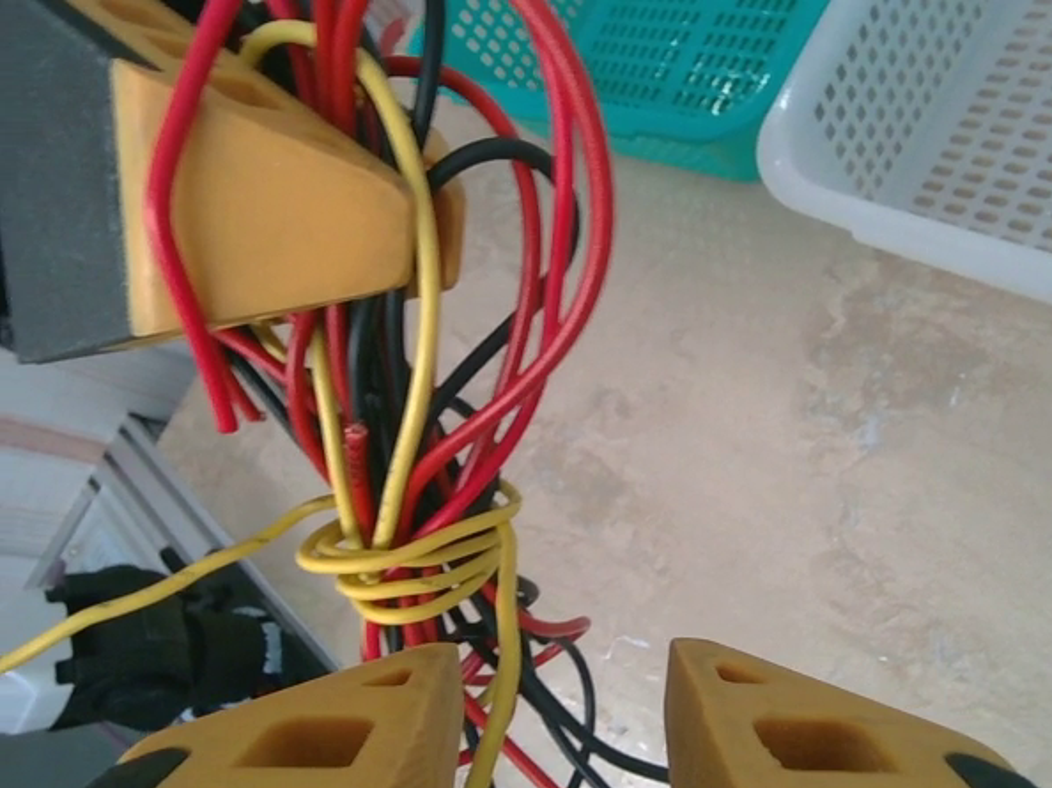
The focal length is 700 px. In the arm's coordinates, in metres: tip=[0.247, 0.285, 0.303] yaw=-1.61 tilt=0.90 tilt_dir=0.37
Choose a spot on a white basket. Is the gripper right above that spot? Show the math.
White basket: at (957, 131)
Spot straight below the gripper: (836, 666)
Error right in the image ≈ 0.095 m
Error up in the image ≈ 0.270 m
Image right, in the arm's axes = (cos(yaw), sin(yaw)) = (cos(-1.61), sin(-1.61)) = (-0.039, -0.999)
Image up, in the arm's axes = (-sin(yaw), cos(yaw)) = (0.999, -0.039)
Move = error right × image right + error up × image up = 0.095 × (-0.039, -0.999) + 0.270 × (0.999, -0.039) = (0.266, -0.105) m
New position = tip + move = (0.247, 0.285) + (0.266, -0.105) = (0.513, 0.180) m
Length of the move = √(0.266² + (-0.105)²) = 0.286 m
Lined up (within 0.02 m)? 0.286 ≥ 0.02, so no
